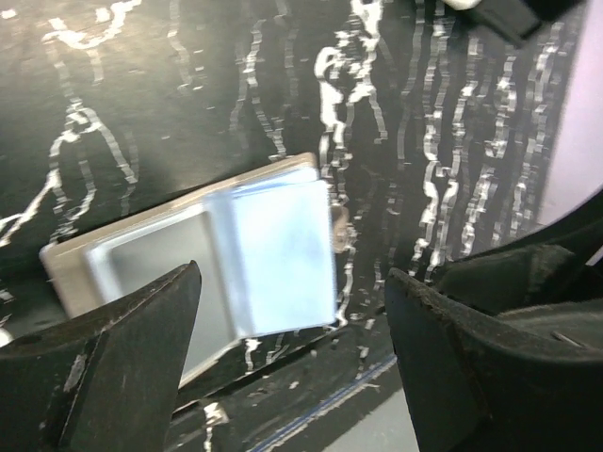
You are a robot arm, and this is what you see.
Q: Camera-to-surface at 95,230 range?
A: around 16.8 cm
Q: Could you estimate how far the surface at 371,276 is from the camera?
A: around 32.8 cm
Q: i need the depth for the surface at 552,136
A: around 57.1 cm
